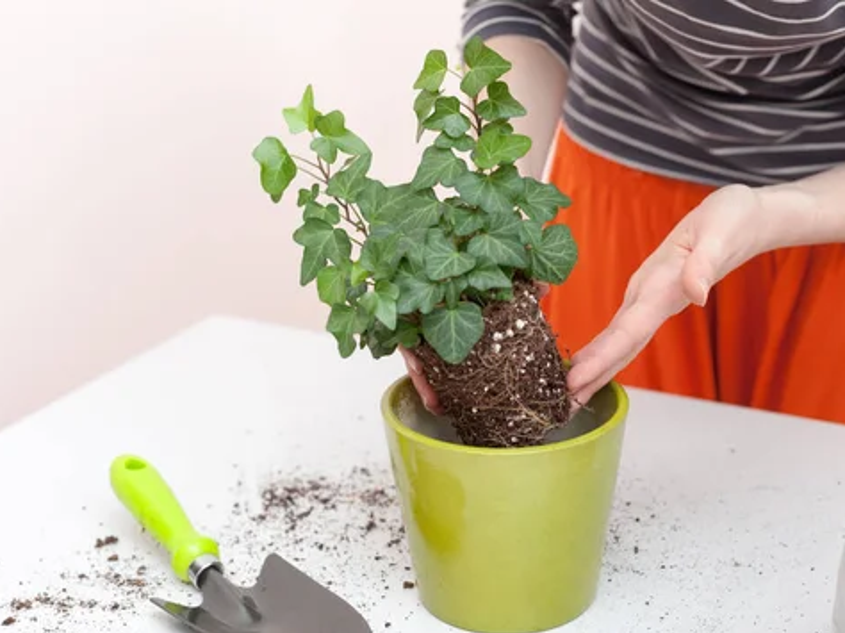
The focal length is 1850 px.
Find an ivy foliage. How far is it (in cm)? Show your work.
Pixel: (410, 223)
Endpoints: (325, 302), (525, 113)
Size in the image = √((525 - 325)² + (302 - 113)²) = 275 px
True size ≈ 15.9 cm
Distance = focal length · true size / size in the image = 1850 · 15.9 / 275 = 107.0 cm
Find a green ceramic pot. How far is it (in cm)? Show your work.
Pixel: (505, 516)
Endpoints: (394, 475), (603, 550)
Size in the image = √((603 - 394)² + (550 - 475)²) = 222 px
True size ≈ 13.2 cm
Distance = focal length · true size / size in the image = 1850 · 13.2 / 222 = 110.0 cm
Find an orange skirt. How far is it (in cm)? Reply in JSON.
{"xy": [744, 314], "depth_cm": 145.2}
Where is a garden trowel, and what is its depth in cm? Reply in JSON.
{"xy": [254, 610], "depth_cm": 112.3}
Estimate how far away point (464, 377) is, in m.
1.097
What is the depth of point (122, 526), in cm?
124.6
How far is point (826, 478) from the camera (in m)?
1.274
